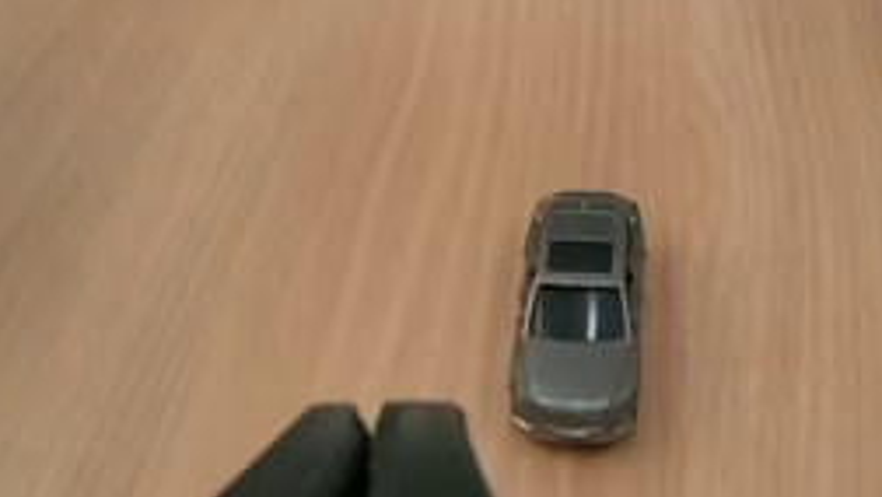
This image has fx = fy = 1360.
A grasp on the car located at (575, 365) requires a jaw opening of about 1 inch.
